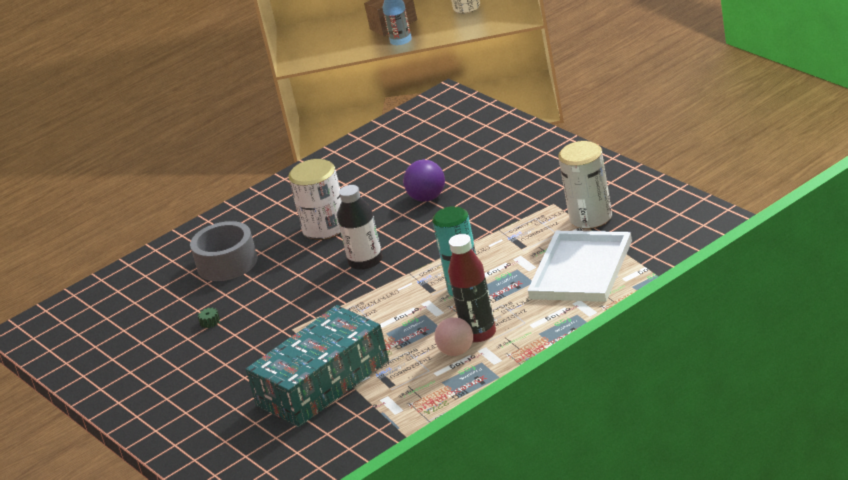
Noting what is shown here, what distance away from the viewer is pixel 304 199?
3345 millimetres

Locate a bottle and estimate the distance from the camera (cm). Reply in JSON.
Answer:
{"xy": [470, 289], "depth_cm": 302.5}

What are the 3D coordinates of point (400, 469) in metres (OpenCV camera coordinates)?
(-0.028, 0.276, 2.583)

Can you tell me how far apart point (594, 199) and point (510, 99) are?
191.7 centimetres

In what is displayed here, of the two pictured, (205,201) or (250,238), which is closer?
(250,238)

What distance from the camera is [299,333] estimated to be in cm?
305.6

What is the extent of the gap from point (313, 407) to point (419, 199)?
0.530 m

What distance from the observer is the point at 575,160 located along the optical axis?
3.208 m

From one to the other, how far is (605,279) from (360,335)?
374 mm

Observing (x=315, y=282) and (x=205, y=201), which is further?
(x=205, y=201)

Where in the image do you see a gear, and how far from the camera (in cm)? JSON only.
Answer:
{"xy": [208, 318], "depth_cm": 322.7}

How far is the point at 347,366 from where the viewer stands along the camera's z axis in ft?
9.895

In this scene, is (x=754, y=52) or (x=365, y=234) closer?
(x=365, y=234)

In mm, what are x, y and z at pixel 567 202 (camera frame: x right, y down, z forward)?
(218, -57, 3263)

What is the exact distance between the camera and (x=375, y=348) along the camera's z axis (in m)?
3.046

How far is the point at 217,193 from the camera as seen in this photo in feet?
16.505

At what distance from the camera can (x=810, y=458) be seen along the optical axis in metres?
3.093

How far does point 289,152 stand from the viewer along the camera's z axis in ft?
16.837

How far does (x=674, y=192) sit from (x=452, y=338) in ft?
1.641
